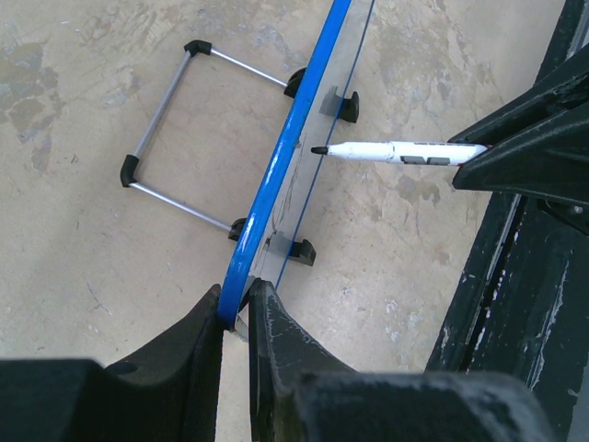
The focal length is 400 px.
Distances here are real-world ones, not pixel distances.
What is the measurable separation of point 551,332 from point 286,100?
0.339 m

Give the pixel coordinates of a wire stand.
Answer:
(160,106)

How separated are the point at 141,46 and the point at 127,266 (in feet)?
0.651

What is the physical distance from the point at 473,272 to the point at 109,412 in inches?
16.02

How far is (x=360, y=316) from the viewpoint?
13.74 inches

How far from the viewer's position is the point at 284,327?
99mm

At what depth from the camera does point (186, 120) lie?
1.123ft

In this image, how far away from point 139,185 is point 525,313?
378 mm

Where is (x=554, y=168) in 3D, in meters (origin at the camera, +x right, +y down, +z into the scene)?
(0.115, -0.023, 0.184)

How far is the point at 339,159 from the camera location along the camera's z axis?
0.379m

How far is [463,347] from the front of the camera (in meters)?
0.373

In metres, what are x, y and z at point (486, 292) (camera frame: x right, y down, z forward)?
(0.184, 0.069, 0.394)

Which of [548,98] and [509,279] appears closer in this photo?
[548,98]

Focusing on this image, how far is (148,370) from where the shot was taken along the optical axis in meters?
0.067

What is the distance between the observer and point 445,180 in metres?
0.411

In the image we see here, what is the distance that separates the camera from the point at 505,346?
1.249 feet

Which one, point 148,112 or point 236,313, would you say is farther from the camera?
point 148,112

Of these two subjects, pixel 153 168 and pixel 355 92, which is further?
pixel 355 92
